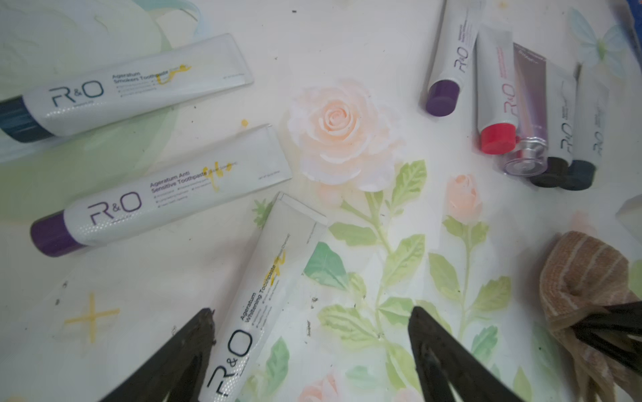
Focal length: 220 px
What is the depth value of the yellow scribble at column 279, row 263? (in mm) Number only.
172
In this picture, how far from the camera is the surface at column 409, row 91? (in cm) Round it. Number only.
22
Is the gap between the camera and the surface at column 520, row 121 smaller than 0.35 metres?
yes
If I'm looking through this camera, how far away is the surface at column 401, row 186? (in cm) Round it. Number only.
21
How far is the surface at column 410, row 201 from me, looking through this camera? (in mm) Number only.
206
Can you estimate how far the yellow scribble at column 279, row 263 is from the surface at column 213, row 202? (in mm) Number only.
66
